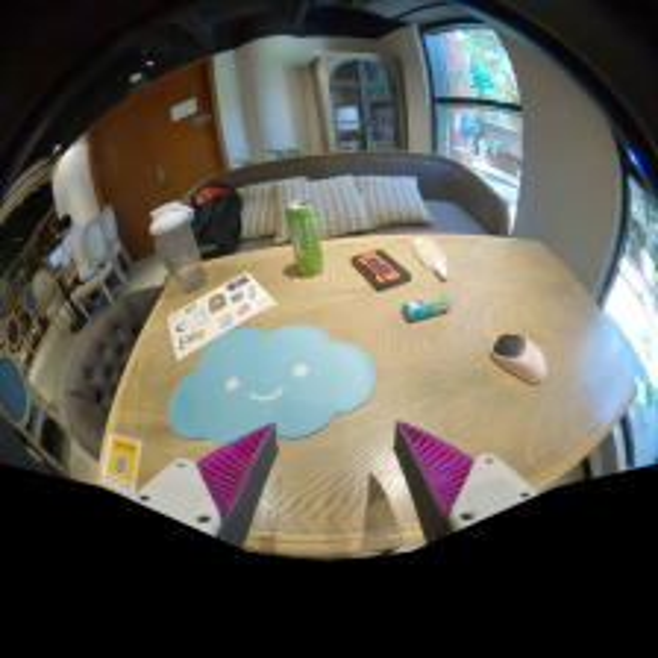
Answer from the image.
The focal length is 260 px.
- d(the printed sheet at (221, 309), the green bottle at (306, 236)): 22.1 cm
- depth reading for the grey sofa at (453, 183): 123.2 cm
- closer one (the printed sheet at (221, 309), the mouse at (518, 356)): the mouse
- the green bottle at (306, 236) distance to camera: 46.2 cm
